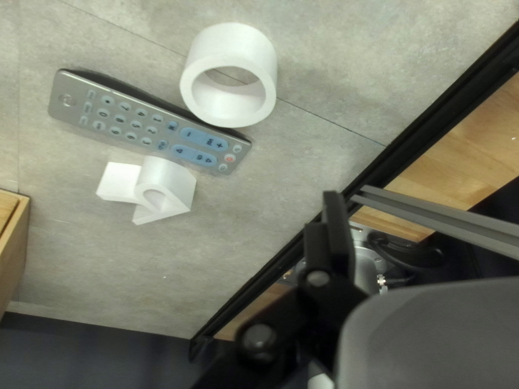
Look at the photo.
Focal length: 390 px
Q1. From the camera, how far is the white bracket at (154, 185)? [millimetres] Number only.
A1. 345

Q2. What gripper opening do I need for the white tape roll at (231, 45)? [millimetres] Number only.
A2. 61

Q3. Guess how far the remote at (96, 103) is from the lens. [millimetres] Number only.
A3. 289

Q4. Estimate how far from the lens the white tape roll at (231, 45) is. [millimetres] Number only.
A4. 253

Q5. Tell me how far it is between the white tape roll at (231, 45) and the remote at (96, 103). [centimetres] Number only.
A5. 12

